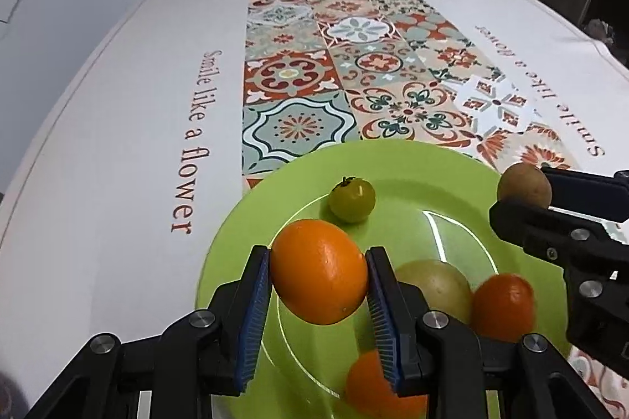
<question>If the orange at pixel (316, 267) should be pushed toward the pale yellow-green fruit at pixel (443, 284), do the fingers go on its right or left side in the camera image?</question>
<answer>left</answer>
<question>Is the horizontal gap from the pale yellow-green fruit at pixel (443, 284) to the right edge bigger than half the image width?</question>
<answer>no</answer>
<question>Suppose two grippers wait at opposite side edges of the image. Which one, left or right, has the shorter reach to the green plate at pixel (437, 194)?</question>
<answer>right</answer>
<question>Would turning the camera left swing it away from or toward the green plate at pixel (437, 194)?</question>
<answer>away from</answer>
